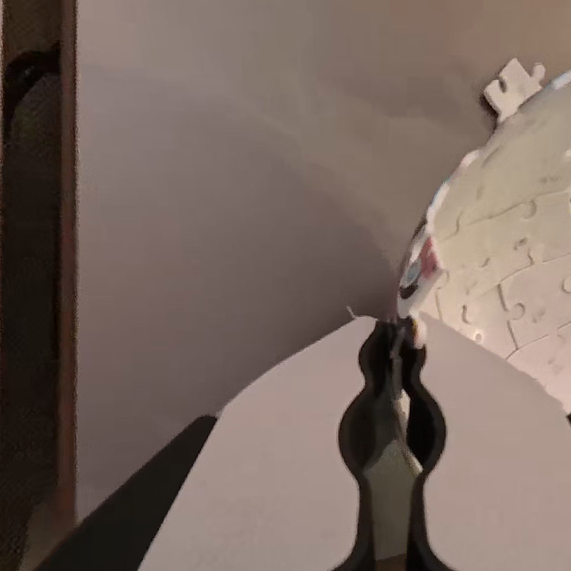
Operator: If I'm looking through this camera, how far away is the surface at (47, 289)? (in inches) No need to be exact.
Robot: 7 inches
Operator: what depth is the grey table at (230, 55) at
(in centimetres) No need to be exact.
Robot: 19 centimetres
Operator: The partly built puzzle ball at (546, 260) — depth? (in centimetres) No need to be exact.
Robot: 18 centimetres
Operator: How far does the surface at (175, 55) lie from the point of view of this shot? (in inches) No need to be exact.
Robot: 7 inches
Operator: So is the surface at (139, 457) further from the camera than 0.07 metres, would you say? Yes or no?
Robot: Yes
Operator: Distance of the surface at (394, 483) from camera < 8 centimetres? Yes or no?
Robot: No
